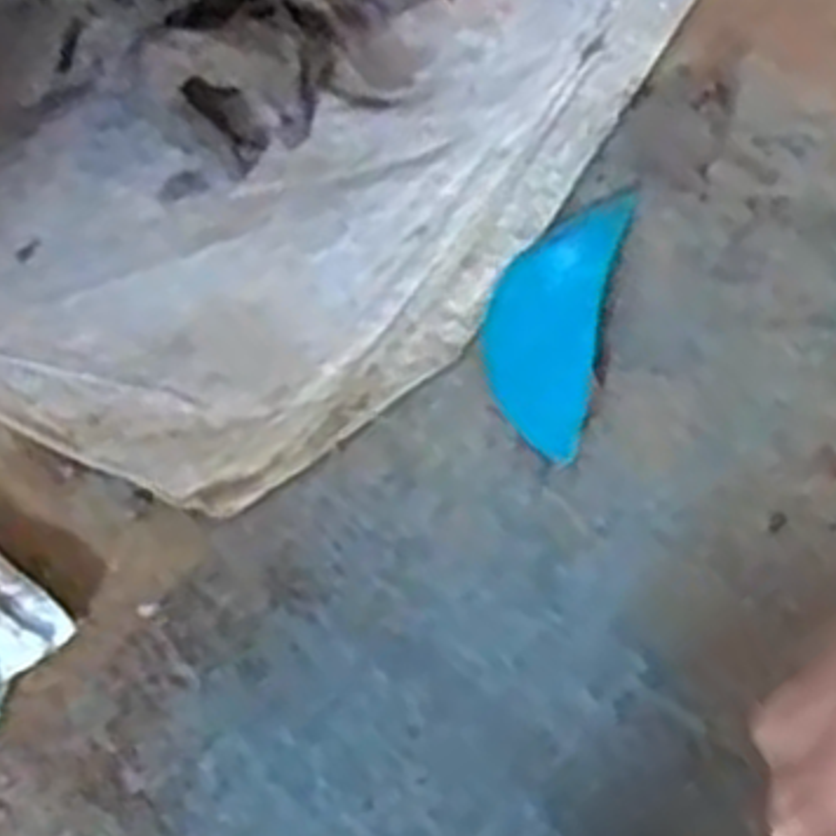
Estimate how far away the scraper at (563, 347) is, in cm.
61.7
